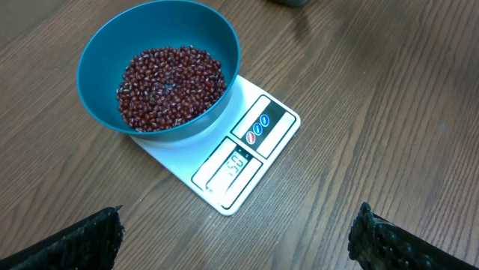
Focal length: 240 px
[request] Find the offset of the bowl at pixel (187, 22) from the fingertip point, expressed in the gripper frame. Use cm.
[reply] 6.4 to the left, 6.7 up and 25.0 forward
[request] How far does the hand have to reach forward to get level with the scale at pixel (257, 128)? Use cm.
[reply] 20.0
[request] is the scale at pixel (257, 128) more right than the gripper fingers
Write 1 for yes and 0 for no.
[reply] 1
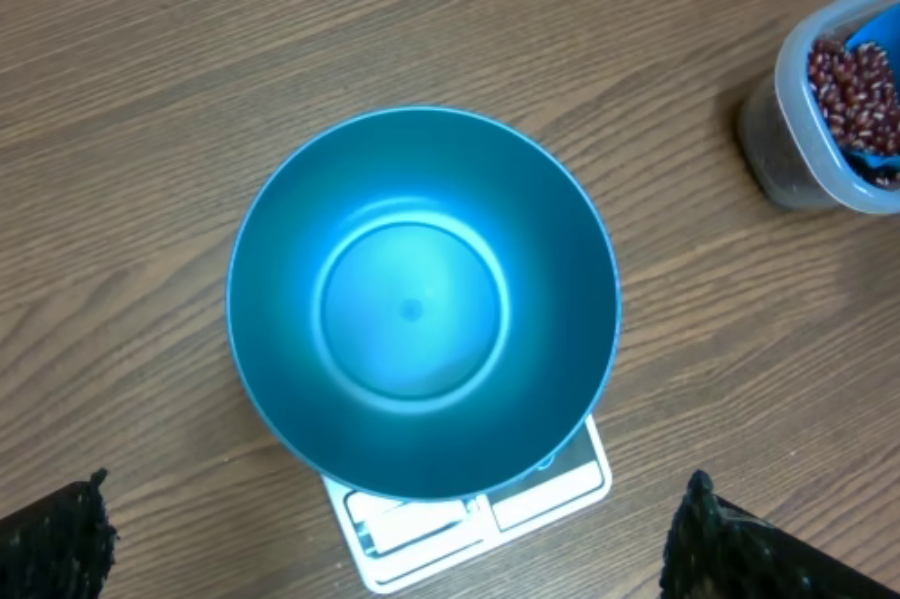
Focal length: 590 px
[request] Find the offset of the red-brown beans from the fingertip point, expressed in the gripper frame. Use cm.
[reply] 24.9 to the right, 3.8 up and 26.7 forward
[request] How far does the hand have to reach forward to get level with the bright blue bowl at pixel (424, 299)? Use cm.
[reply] 21.1
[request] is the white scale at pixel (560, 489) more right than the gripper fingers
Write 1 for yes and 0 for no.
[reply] 1
